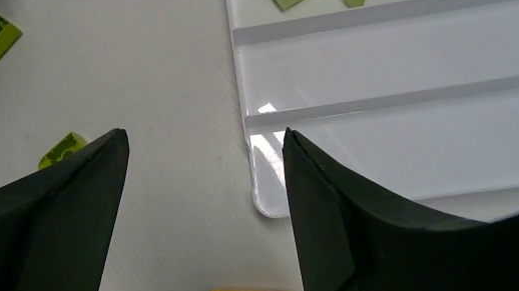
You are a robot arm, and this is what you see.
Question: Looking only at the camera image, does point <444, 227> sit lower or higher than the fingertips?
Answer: Lower

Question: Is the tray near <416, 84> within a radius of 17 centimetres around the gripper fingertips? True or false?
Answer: False

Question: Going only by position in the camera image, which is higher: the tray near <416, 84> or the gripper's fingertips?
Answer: The tray near <416, 84>

